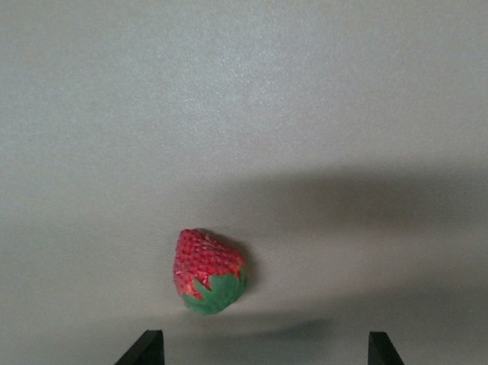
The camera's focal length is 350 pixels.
Operator: Give me the depth of the strawberry. Report lengths in cm.
Robot: 14.4 cm.
Operator: Move the end effector until it points at the strawberry — how far in each direction, sideways and vertical in cm?
Robot: 2.3 cm to the left / 3.5 cm up.
